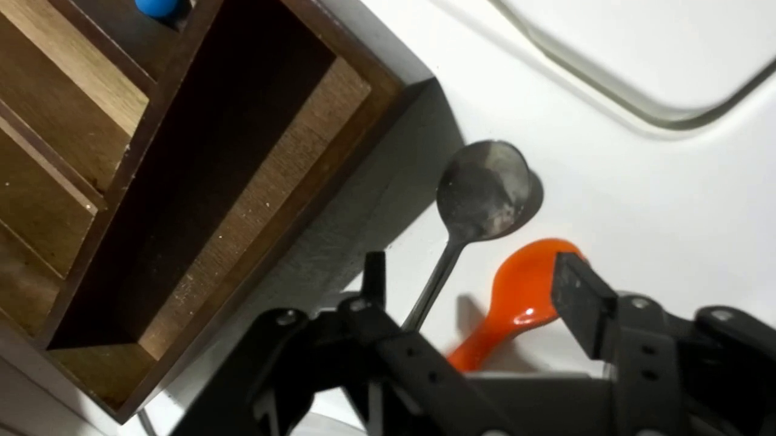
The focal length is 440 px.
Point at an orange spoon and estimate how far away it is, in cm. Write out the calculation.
Location: (527, 284)
Edges: (491, 292), (546, 324)
Size in pixels = √((546 − 491)² + (324 − 292)²) = 64 px
True size ≈ 2.9 cm
Depth = focal length × true size ÷ size in pixels = 440 × 2.9 ÷ 64 = 19.9 cm
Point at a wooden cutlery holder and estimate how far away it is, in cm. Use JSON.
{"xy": [279, 176], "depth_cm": 23.0}
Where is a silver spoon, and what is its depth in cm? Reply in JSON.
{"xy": [482, 191], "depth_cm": 20.1}
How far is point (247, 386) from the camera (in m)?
0.09
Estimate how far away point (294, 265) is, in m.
0.26
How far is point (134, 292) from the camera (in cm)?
30.1
